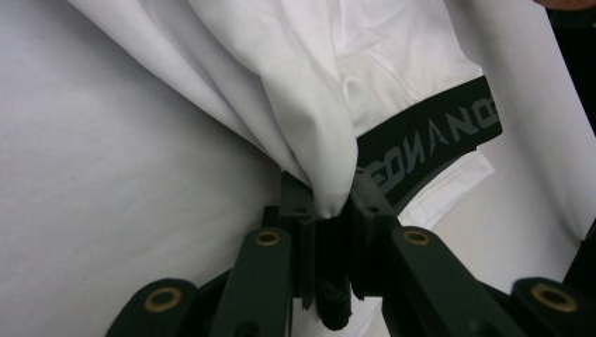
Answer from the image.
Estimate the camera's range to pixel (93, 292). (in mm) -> 82 millimeters
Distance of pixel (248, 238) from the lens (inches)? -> 2.7 inches
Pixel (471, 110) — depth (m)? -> 0.166 meters
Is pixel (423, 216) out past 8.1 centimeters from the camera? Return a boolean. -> True
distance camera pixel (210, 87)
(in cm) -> 8.5 centimeters
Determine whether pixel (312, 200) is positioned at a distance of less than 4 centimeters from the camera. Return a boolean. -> False
